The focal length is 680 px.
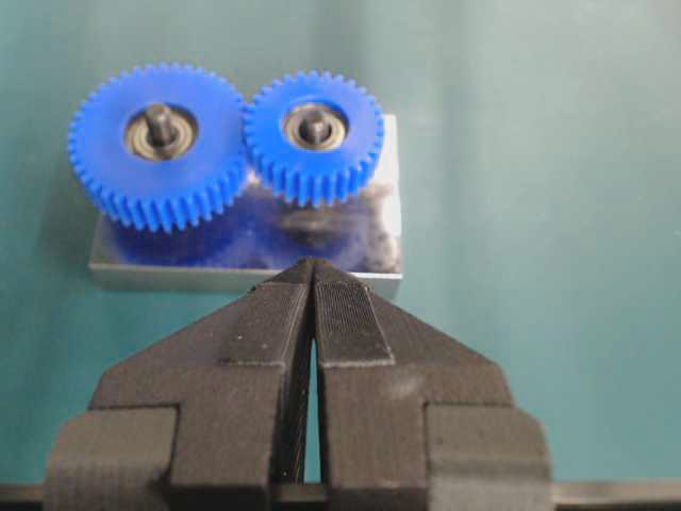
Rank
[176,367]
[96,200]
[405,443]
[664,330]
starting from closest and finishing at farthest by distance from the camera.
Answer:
[405,443] < [176,367] < [96,200] < [664,330]

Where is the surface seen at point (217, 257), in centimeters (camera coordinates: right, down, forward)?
(-5.2, 0.3, 31.7)

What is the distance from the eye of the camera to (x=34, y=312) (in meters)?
0.32

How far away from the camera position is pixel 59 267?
0.33 metres

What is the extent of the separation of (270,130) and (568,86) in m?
0.21

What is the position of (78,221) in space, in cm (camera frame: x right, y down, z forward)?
(-12.8, -1.5, 34.7)

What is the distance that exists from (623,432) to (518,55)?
0.749ft

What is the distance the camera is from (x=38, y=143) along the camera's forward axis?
0.37 m

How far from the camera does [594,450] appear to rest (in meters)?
0.30

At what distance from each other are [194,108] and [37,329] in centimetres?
12.8

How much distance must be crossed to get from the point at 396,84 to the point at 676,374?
21.4 centimetres

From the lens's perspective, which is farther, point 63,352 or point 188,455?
point 63,352

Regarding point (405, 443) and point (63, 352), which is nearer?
point (405, 443)

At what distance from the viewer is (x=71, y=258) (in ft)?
1.10

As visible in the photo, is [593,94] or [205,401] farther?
[593,94]

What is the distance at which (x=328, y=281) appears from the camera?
5.70 inches

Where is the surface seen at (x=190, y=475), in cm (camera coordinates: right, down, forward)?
(-2.0, 3.2, 9.7)

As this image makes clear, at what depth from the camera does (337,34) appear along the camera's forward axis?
41.5 cm

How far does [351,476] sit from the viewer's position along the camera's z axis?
3.51 inches

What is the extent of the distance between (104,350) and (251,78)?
178mm

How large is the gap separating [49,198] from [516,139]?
0.838 feet

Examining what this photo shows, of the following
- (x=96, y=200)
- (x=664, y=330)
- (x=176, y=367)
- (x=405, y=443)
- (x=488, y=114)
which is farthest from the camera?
(x=488, y=114)

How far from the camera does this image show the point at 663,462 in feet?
0.98
